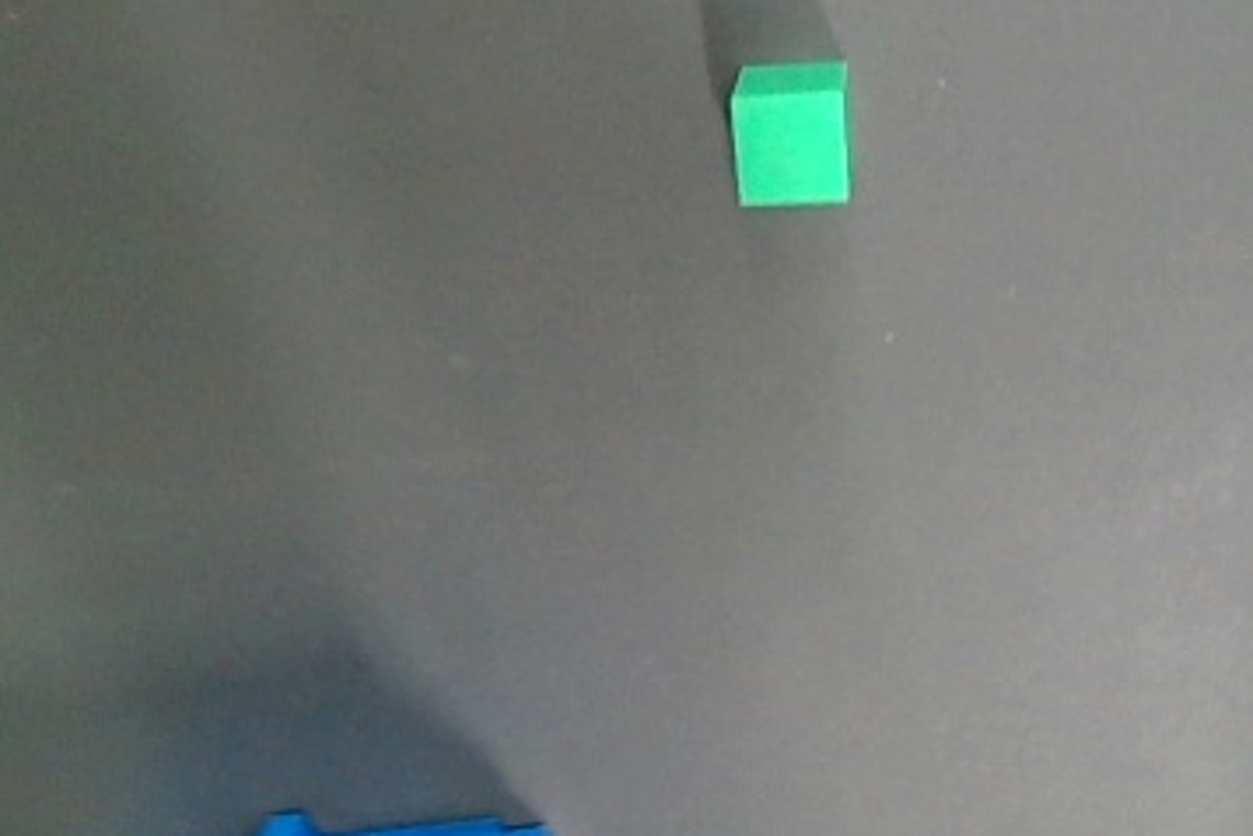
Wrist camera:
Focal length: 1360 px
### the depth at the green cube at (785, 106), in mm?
approx. 422 millimetres

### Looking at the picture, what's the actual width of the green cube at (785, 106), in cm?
approx. 3.6 centimetres

